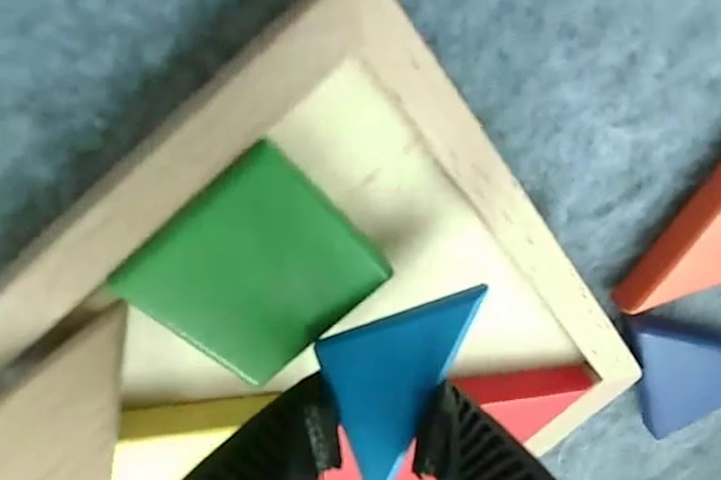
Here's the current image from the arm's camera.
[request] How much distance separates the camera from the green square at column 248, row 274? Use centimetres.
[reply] about 10.1 centimetres
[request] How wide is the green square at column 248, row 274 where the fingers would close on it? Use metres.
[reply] about 0.033 metres
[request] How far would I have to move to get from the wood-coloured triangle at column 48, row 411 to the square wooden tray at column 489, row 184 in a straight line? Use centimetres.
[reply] about 8.2 centimetres
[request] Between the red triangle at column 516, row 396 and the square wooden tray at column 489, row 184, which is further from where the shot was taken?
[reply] the red triangle
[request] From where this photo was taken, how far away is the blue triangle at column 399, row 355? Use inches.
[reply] about 4.3 inches
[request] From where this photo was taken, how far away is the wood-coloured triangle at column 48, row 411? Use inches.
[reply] about 3.9 inches
